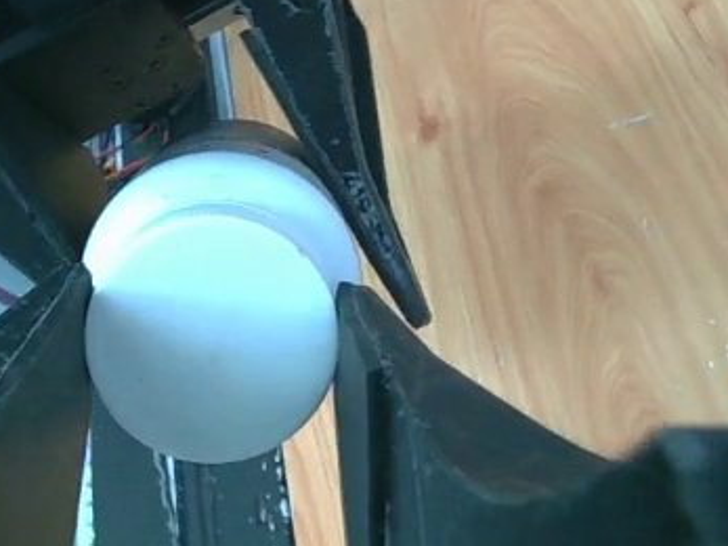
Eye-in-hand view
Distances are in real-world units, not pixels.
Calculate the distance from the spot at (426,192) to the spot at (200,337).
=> Best guess: 35.5cm.
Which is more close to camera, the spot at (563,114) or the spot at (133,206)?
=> the spot at (133,206)
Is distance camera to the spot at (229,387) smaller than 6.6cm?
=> no
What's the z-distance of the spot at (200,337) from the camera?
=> Roughly 13.4cm.
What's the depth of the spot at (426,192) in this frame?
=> About 48.0cm from the camera.
